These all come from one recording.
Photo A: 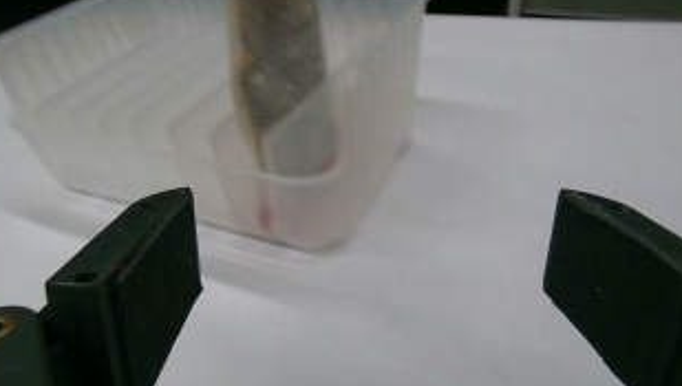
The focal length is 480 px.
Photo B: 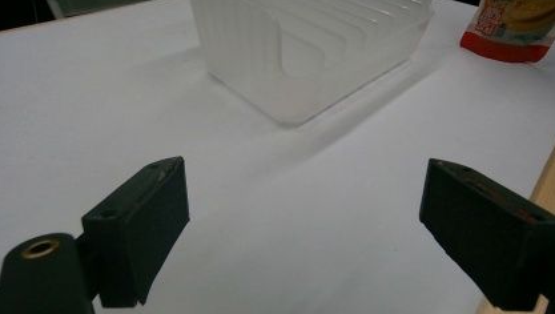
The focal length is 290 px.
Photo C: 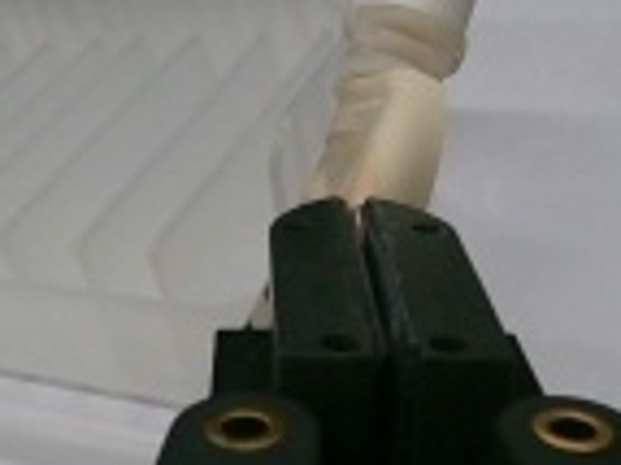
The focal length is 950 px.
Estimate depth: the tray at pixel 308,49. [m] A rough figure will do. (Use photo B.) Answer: Approximately 0.31 meters.
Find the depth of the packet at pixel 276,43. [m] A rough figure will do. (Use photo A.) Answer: Approximately 0.20 meters.
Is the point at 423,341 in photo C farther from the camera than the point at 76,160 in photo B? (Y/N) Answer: N.
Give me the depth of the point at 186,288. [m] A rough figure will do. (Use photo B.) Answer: Approximately 0.15 meters.
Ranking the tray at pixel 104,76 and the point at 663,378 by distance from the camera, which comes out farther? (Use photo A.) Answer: The tray at pixel 104,76.
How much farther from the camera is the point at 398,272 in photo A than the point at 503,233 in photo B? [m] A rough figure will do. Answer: 0.16 meters.
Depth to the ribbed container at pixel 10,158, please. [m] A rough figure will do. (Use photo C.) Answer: Approximately 0.31 meters.
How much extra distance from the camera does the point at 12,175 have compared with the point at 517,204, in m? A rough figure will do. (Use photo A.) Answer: Approximately 0.08 meters.
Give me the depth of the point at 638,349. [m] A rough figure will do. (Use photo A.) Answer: Approximately 0.08 meters.
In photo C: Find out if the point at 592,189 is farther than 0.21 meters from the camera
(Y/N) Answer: Y.
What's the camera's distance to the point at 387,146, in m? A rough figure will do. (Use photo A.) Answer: Approximately 0.26 meters.
